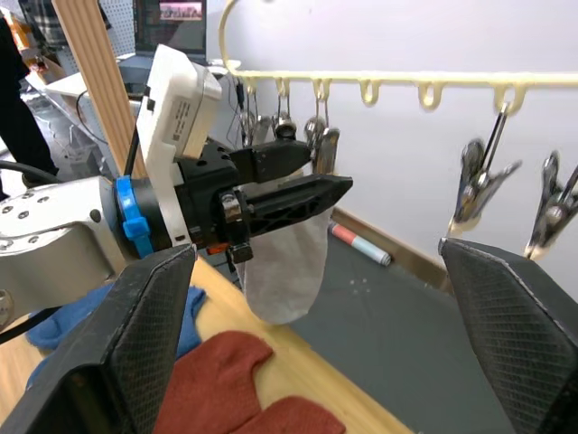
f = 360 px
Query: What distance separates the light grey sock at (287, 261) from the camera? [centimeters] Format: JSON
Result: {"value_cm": 30}
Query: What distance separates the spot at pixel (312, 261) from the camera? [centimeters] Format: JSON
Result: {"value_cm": 31}
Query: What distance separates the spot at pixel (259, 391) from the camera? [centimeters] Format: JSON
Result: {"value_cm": 30}
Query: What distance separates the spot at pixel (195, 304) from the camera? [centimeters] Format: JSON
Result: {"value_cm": 37}
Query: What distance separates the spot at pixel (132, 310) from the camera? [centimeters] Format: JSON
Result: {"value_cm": 7}
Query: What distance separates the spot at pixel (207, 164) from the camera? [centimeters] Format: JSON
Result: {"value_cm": 19}
